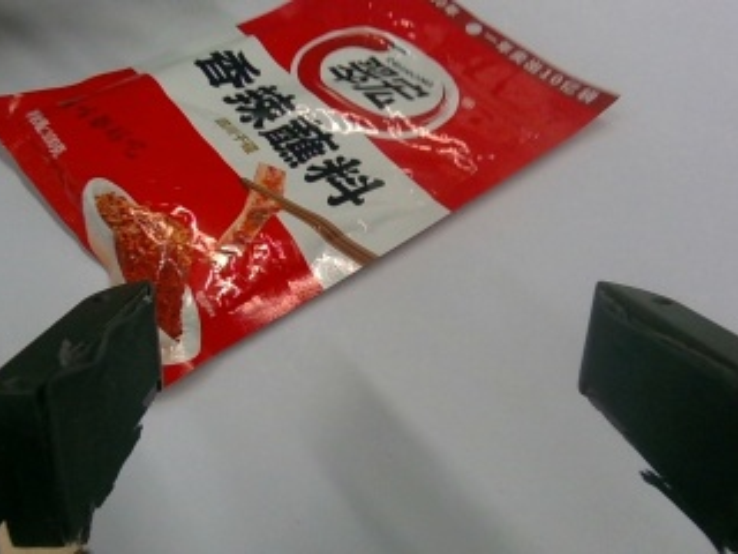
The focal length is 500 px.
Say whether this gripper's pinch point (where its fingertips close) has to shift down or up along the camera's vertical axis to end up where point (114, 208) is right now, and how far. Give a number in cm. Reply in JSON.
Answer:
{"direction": "up", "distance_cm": 3.0}

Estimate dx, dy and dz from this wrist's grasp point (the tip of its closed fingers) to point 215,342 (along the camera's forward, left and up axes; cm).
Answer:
(4.4, 4.8, -1.5)

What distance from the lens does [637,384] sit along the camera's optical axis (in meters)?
0.08

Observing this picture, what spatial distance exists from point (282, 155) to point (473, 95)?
94 mm

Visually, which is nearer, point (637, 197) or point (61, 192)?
point (61, 192)

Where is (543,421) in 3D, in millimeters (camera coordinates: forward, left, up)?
(160, -53, -45)

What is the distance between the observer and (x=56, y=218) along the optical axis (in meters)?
0.18

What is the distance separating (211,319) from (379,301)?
58mm

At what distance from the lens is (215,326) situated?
15.8 cm

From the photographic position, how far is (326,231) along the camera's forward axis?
0.583ft

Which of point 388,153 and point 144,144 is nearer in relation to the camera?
point 144,144

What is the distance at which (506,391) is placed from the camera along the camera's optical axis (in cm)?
16.4

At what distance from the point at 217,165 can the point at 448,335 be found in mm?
105

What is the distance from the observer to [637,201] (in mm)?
213

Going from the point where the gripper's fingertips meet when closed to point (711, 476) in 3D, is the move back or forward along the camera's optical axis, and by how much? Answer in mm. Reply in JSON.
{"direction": "back", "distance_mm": 43}

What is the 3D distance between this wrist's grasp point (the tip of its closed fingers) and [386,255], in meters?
0.07

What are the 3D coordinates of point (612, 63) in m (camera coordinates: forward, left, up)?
(0.263, -0.122, 0.108)

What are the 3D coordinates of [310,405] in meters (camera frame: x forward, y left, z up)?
(0.155, 0.018, -0.040)

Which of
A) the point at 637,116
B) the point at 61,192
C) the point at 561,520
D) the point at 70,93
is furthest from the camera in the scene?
the point at 637,116

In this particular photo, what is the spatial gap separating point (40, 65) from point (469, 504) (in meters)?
0.27

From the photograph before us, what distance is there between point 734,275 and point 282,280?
0.548 feet

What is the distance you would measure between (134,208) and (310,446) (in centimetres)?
9.9

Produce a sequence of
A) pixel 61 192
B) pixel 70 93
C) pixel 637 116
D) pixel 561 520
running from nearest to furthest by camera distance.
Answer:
1. pixel 561 520
2. pixel 61 192
3. pixel 70 93
4. pixel 637 116

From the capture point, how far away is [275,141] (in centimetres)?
20.1

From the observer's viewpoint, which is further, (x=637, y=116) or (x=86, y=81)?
(x=637, y=116)

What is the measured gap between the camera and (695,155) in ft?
0.76

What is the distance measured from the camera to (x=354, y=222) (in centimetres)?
18.3
